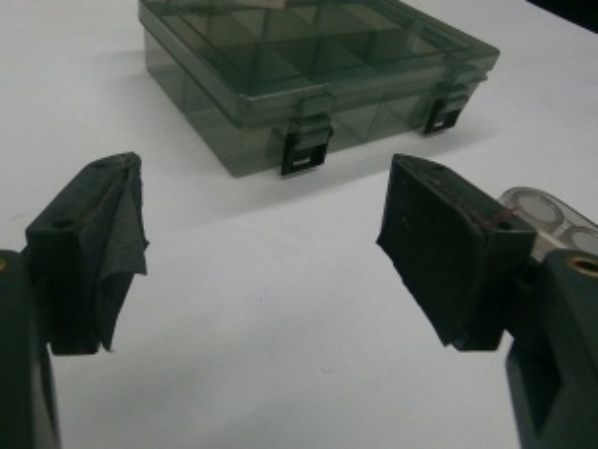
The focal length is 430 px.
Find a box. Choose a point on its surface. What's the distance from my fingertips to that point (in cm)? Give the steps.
Where the fingertips would meet: at (261, 194), depth ≈ 10.8 cm
Box: at (353, 87), depth ≈ 22.2 cm
Forward = object depth - fingertip depth = 22.2 - 10.8 = 11.4 cm
Right of the fingertips ≈ 5.3 cm
Down from the fingertips ≈ -6.1 cm
Distance = √(forward² + right² + down²) = √(11.4² + 5.3² + (-6.1)²) = 14.0 cm
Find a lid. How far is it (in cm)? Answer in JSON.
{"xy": [364, 30], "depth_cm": 29.6}
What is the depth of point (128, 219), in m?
0.099
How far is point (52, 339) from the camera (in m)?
0.080
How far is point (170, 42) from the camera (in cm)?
23.4
